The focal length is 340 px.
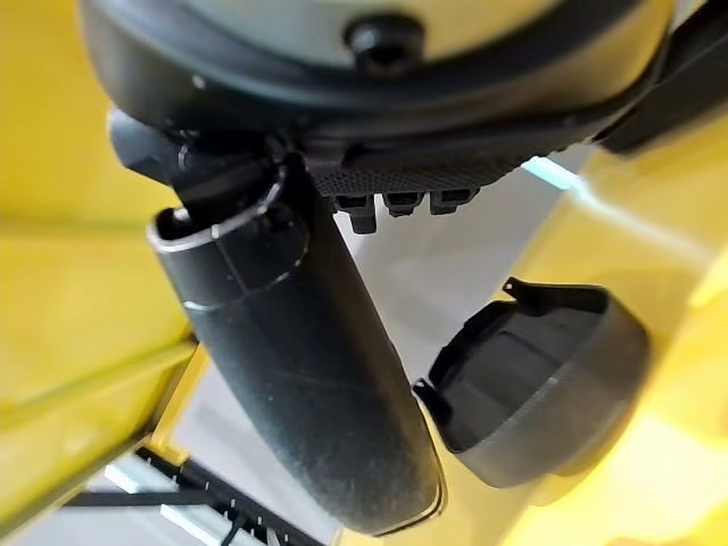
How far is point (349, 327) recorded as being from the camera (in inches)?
2.21

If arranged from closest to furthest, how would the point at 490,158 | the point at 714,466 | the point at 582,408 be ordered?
the point at 490,158
the point at 714,466
the point at 582,408

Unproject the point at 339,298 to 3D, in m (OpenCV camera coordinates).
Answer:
(-0.004, 0.003, 0.054)

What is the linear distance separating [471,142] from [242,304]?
0.142ft

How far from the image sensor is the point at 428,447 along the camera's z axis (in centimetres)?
7.3

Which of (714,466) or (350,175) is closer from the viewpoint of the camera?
(350,175)

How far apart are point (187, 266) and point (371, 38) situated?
0.038 m

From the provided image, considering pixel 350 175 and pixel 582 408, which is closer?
pixel 350 175

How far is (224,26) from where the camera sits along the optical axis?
0.039 metres

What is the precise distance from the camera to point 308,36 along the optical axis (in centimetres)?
4.0

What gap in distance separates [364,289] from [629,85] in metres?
0.053

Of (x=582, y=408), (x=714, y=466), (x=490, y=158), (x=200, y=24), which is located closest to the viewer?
(x=200, y=24)

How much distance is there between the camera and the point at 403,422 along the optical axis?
65mm

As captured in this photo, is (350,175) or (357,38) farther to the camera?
(350,175)

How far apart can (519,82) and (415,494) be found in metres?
0.077

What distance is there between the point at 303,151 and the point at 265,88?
1.2cm

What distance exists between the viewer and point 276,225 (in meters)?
0.048

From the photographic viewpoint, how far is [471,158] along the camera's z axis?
0.204 ft

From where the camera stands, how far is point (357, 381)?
2.28 inches

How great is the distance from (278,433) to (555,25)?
0.237ft

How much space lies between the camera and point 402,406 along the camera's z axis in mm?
65

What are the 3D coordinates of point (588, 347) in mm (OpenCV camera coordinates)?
(112, 32, 169)

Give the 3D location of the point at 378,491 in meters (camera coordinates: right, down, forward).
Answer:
(0.003, 0.042, 0.068)
